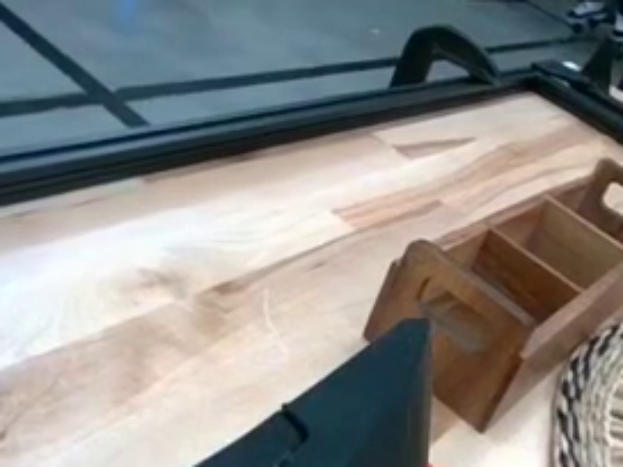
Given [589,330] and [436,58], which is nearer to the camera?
[589,330]

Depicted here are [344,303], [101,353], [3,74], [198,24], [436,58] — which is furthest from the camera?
[198,24]

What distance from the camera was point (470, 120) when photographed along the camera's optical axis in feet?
2.19

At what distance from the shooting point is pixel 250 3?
10.870 ft

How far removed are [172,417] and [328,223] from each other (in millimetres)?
179

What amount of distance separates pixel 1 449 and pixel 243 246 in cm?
16.6

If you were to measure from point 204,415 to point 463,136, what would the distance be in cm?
39.5

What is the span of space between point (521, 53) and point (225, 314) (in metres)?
3.49

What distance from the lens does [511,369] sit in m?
0.34

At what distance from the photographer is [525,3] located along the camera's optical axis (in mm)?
4282

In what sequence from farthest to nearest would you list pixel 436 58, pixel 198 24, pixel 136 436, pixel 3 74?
1. pixel 198 24
2. pixel 3 74
3. pixel 436 58
4. pixel 136 436

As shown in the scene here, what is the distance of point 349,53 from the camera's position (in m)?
3.15

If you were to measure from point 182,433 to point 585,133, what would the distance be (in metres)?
0.57

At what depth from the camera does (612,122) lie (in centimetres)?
74.7

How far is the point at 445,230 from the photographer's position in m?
0.49

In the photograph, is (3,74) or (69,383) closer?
(69,383)

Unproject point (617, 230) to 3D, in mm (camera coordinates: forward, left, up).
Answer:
(502, -218, 2)

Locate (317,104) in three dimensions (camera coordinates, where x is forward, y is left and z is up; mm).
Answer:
(563, -6, 96)

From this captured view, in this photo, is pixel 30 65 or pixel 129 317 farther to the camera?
pixel 30 65

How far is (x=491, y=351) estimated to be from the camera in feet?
1.11

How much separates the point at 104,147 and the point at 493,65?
16.43 inches

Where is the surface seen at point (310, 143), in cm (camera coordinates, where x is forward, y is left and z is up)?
(53.9, -0.1, 6.4)

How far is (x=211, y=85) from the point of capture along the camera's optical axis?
2.54 m
